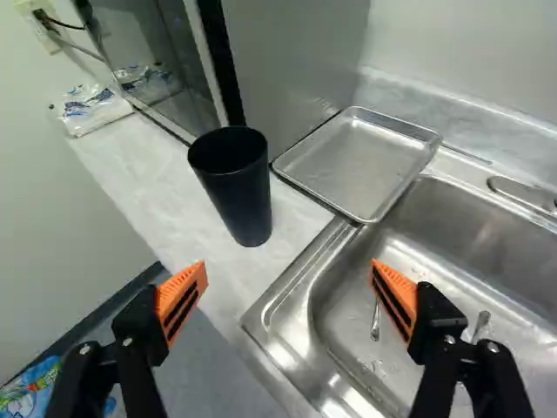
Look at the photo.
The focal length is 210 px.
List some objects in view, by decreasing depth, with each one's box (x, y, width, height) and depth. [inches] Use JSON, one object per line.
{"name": "white plastic package", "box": [52, 84, 81, 54], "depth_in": 22.4}
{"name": "metal baking tray", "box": [272, 106, 169, 117], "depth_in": 18.3}
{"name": "metal spoon", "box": [470, 310, 21, 35], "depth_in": 18.2}
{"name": "metal spoon", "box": [370, 298, 10, 43], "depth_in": 18.1}
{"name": "stainless steel sink", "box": [243, 149, 314, 269], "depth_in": 17.5}
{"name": "microwave", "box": [73, 0, 172, 143], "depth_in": 11.6}
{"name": "black cup", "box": [188, 126, 84, 121], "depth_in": 11.4}

